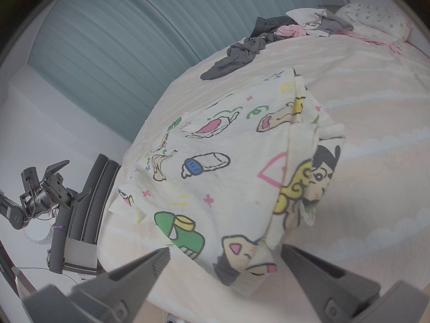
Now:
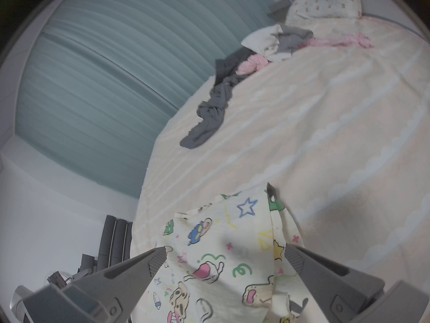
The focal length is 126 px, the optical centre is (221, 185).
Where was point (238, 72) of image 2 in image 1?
[276, 32]
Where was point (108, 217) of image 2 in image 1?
[100, 155]
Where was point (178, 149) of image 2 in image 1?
[196, 83]
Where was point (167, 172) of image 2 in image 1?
[179, 99]
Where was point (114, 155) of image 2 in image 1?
[122, 93]
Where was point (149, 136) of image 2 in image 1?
[163, 82]
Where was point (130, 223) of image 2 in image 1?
[121, 167]
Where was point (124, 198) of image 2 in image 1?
[121, 141]
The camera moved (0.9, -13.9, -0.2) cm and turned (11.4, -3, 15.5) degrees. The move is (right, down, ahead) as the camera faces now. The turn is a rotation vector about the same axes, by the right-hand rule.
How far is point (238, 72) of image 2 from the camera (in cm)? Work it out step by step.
In image 1: (276, 32)
Lens distortion: too large to triangulate
Estimated depth: about 37.6 cm
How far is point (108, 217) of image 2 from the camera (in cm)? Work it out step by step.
In image 1: (100, 155)
Lens distortion: too large to triangulate
Estimated depth: about 144.2 cm
